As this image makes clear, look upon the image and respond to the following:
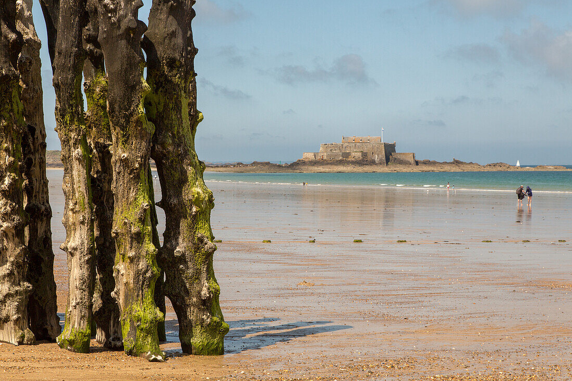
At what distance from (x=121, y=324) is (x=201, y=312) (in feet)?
2.64

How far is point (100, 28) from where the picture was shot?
9.38 m

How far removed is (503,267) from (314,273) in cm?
412

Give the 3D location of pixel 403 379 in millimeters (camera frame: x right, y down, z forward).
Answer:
(959, 1544, 9133)

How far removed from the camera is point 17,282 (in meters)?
10.4

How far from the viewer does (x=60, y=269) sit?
18.2 metres

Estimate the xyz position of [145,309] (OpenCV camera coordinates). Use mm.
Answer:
(-1198, 1020, 9539)

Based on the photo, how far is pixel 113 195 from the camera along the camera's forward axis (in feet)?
32.2

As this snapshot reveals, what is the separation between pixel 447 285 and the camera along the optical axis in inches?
679

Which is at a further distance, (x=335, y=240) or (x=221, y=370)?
(x=335, y=240)

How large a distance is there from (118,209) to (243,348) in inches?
85.3

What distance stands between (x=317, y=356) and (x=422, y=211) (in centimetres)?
4165

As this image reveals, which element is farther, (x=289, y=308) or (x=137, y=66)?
(x=289, y=308)

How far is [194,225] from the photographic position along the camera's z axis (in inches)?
401

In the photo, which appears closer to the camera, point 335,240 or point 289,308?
point 289,308

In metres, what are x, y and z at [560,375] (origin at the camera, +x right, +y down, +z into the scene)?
(2.29, 1.54, 9.34)

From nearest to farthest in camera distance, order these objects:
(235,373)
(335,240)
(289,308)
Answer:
(235,373), (289,308), (335,240)

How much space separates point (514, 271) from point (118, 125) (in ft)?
39.3

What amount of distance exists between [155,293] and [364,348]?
211 centimetres

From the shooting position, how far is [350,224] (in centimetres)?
3750

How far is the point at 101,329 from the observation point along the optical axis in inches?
415

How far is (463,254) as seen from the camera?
955 inches

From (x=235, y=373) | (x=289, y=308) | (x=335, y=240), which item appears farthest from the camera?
(x=335, y=240)
